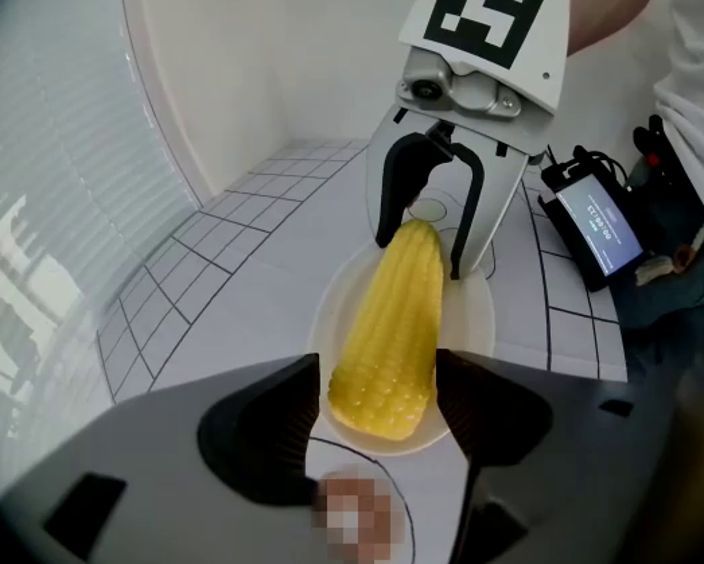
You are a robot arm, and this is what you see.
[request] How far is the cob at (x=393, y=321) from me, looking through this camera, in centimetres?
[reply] roughly 8.2 cm
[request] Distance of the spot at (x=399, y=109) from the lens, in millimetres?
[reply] roughly 104 mm
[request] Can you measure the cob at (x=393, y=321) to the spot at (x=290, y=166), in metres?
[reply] roughly 0.394 m
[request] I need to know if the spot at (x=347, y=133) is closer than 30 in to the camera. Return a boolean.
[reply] true
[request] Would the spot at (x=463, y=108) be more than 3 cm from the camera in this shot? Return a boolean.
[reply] true
